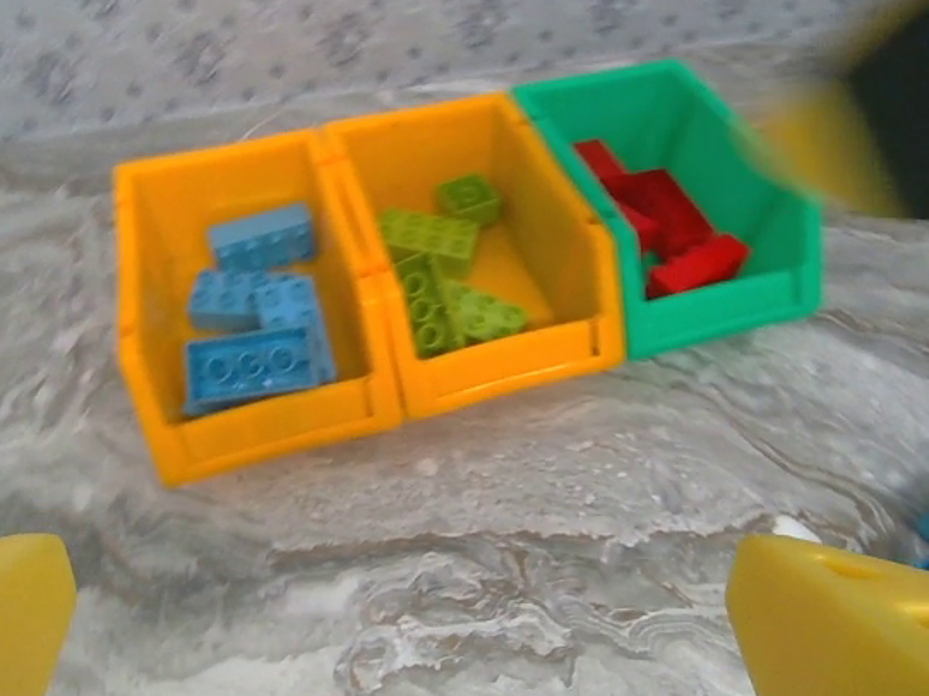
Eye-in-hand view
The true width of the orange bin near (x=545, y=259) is 122 mm.
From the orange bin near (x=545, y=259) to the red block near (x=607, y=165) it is 95 mm.
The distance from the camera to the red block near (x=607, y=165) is 439 mm.
